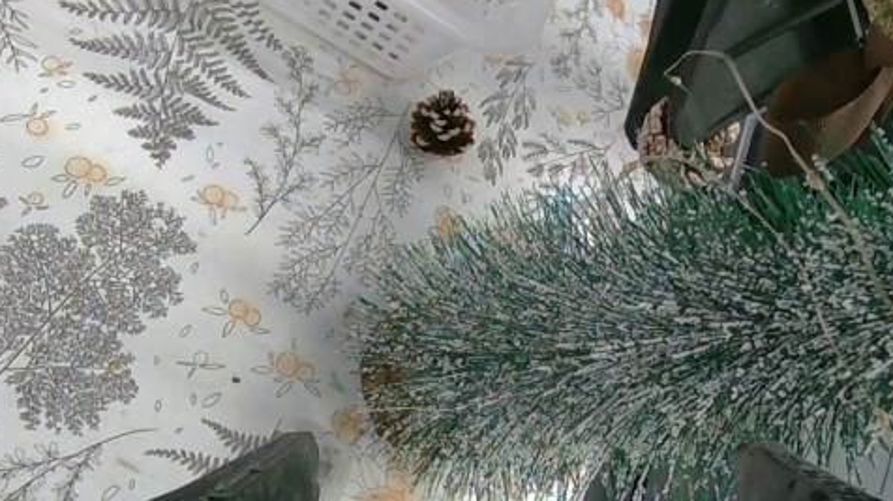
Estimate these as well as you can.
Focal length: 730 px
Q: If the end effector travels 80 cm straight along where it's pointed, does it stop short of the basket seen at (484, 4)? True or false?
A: False.
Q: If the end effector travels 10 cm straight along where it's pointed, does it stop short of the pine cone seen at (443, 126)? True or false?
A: True.
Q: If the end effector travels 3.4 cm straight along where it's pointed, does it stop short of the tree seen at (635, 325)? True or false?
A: True.
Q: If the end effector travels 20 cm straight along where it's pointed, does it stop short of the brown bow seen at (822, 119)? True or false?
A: False.
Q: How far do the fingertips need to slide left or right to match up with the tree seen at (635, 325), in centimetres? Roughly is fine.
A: Right by 3 cm.
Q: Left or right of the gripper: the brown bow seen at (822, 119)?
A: Right.
